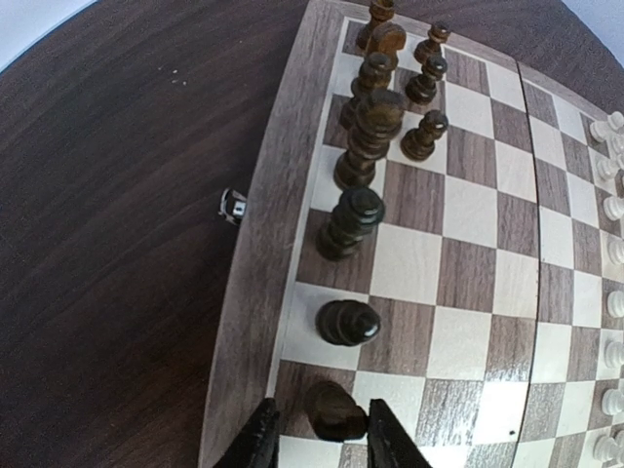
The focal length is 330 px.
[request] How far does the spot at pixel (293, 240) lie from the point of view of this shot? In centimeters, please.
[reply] 13.0
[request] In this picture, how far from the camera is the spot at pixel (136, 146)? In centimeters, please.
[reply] 15.6
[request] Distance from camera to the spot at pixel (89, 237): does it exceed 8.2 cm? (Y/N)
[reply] Y
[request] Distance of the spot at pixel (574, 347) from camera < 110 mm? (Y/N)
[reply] N
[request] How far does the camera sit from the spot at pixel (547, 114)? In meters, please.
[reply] 0.168
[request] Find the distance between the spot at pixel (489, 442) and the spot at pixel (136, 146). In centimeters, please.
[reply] 23.3
